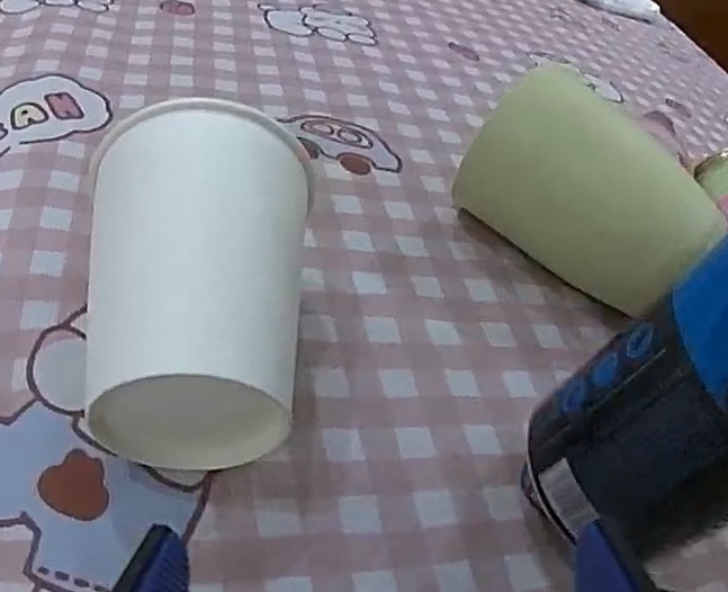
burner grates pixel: burner grates not visible
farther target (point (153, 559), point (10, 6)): point (10, 6)
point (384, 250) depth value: 11.0 in
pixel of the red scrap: red scrap not visible
